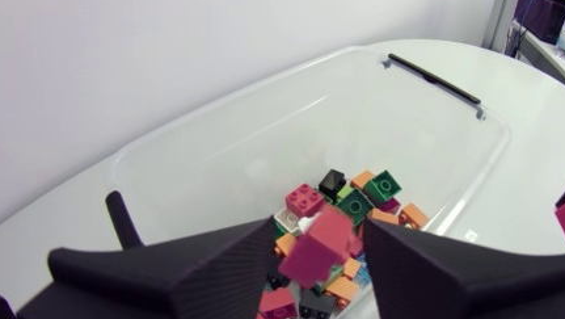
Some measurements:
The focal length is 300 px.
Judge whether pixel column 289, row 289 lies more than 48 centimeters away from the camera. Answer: No.
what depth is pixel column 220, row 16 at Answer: 45.5 centimeters.
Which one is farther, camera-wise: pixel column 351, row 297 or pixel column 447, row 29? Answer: Pixel column 447, row 29.
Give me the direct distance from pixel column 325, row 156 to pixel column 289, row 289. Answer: 15.9 centimeters.
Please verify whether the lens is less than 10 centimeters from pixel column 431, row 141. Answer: No.
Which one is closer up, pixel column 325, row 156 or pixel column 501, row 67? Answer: Pixel column 325, row 156.
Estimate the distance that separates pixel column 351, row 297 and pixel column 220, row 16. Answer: 45.5 centimeters.
